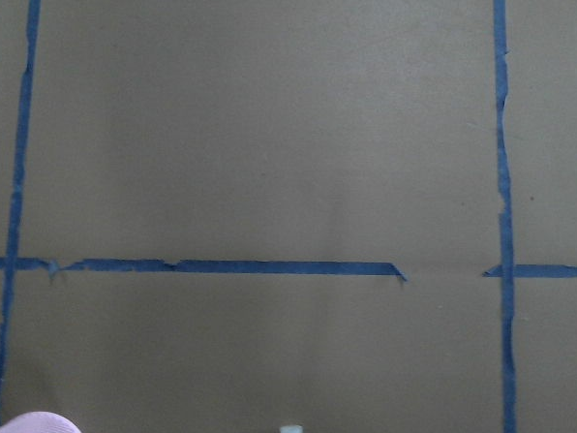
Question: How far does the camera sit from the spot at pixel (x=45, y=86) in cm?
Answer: 38.3 centimeters

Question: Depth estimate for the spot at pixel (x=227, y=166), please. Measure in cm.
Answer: 36.8 centimeters

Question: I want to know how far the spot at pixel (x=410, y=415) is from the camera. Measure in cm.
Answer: 33.9 centimeters

